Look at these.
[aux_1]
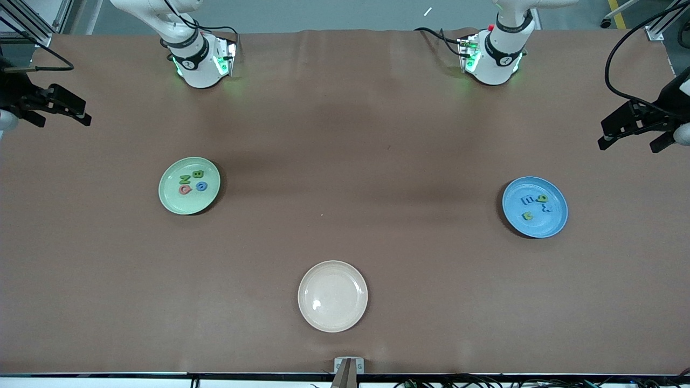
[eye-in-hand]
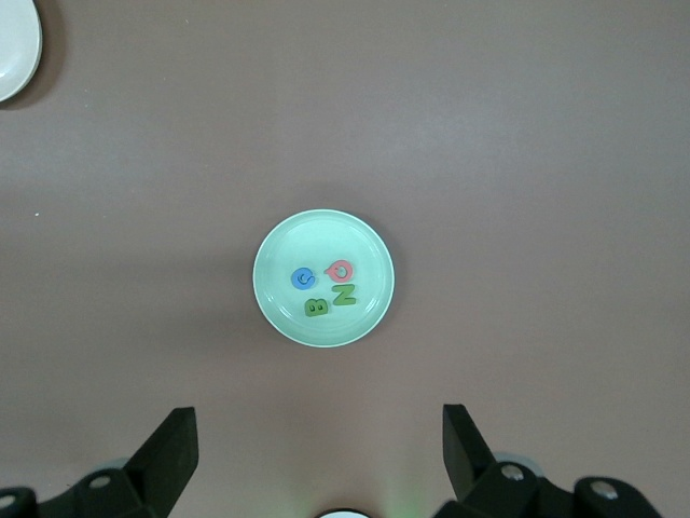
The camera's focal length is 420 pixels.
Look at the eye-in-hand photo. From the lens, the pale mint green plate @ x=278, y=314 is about 60.9 cm away.
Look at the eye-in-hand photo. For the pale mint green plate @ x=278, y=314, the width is 20.0 cm.
